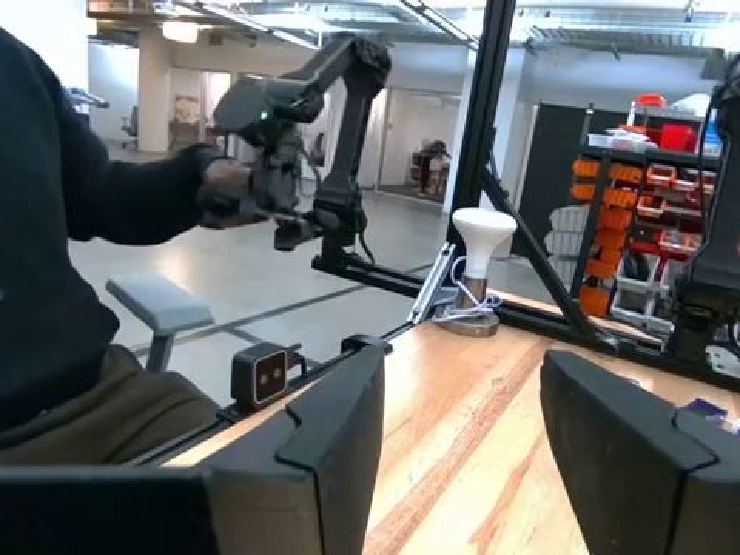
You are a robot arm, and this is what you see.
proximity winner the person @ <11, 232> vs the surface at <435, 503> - The surface at <435, 503>
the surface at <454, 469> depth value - 0.408 m
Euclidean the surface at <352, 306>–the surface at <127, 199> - 2.743 m
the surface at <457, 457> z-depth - 0.425 m
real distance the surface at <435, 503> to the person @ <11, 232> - 0.450 m
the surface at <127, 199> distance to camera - 0.633 m
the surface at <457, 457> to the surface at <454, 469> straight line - 0.019 m
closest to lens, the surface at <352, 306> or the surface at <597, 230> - The surface at <597, 230>
